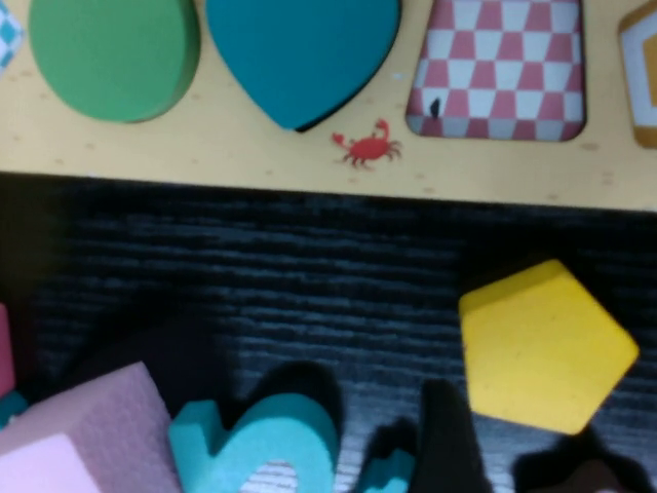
> What's the depth of point (x=97, y=118) in this frame, in mm? Return JSON.
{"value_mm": 108}
> Which has the larger distance to the camera, point (x=125, y=375) or point (x=600, y=129)? Return JSON.
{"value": "point (x=125, y=375)"}
> Could you estimate how far point (x=466, y=153) is from the camera, in mm? Return JSON.
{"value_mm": 105}
> Is the gap between the camera and point (x=397, y=222) smaller than 80 millimetres? Return JSON.
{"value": false}
> What depth does the camera see point (x=31, y=479) at, in mm? Return JSON.
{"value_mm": 110}
> Determine whether point (x=557, y=336) is located at a distance greater than 200 millimetres from the camera. Return JSON.
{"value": false}
> Calculate the distance from point (x=600, y=129) to point (x=125, y=375). Give it in mm. Return JSON.
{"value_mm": 100}
